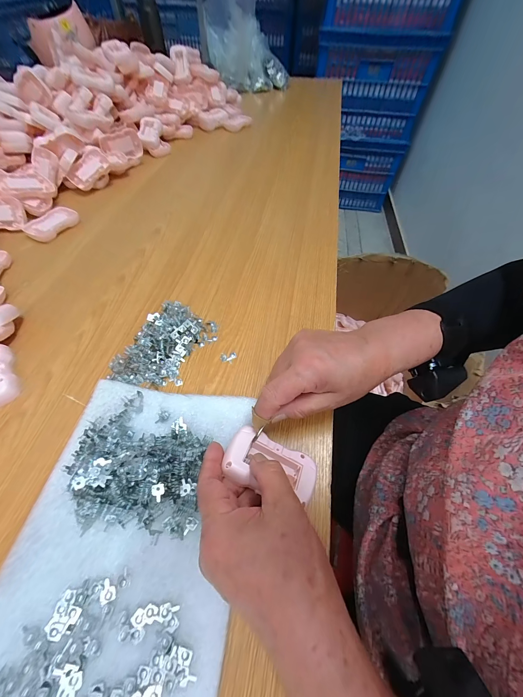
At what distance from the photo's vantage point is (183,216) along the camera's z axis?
553 millimetres

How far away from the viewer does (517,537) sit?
0.176 meters

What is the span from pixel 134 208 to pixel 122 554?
0.592 m

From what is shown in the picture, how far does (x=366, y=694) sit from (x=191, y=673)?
12.7cm

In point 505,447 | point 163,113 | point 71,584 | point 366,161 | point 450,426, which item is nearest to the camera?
point 505,447

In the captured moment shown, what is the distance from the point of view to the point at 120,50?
27.17 inches

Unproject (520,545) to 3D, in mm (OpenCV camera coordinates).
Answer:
(171, 130, 173)

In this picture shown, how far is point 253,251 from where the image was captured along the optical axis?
1.509 feet

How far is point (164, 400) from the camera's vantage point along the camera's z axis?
0.294 m

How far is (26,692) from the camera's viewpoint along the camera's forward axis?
0.582 feet

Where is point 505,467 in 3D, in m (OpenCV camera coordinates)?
(0.170, 0.083, 0.182)

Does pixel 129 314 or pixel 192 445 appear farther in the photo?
pixel 129 314

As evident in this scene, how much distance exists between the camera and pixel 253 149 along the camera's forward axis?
789 millimetres

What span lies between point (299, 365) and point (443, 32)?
1.725m

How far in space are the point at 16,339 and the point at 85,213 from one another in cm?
31.2

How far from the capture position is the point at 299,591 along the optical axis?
0.147 m

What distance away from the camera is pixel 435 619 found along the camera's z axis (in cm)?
21.0

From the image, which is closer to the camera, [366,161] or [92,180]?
[92,180]

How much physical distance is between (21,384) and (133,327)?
0.141 m

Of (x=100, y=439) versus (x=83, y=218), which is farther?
(x=83, y=218)

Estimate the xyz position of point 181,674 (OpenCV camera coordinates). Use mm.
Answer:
(-55, 227, 182)

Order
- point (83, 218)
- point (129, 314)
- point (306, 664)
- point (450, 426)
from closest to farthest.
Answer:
point (306, 664) → point (450, 426) → point (129, 314) → point (83, 218)

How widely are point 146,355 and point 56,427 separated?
119 mm
